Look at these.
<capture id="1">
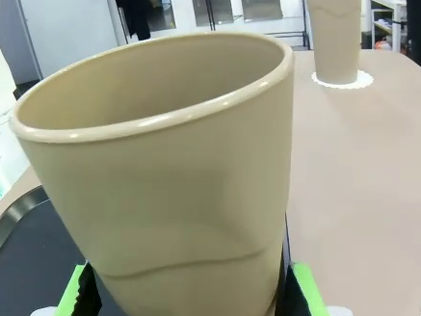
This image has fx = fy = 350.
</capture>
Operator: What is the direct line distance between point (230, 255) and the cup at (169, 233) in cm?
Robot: About 2 centimetres
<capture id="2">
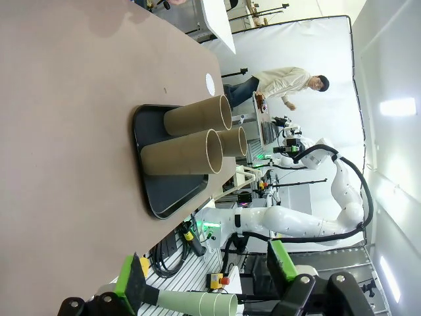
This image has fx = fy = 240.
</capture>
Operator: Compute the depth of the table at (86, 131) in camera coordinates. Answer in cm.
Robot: About 34 centimetres
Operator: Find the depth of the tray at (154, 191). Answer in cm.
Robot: About 52 centimetres
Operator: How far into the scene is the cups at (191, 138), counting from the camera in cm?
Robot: About 43 centimetres
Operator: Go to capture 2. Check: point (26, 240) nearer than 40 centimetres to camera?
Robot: Yes
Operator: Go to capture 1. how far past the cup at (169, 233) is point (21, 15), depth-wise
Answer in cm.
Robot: About 338 centimetres
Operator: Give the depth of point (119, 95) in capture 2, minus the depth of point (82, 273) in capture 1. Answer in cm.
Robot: 31 centimetres
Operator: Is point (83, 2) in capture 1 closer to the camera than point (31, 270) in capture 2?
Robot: No
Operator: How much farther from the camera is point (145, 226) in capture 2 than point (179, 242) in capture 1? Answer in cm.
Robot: 39 centimetres
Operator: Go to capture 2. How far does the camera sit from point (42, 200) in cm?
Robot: About 26 centimetres
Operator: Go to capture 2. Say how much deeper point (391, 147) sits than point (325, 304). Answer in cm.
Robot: About 234 centimetres
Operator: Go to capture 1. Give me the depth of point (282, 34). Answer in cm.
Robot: About 370 centimetres
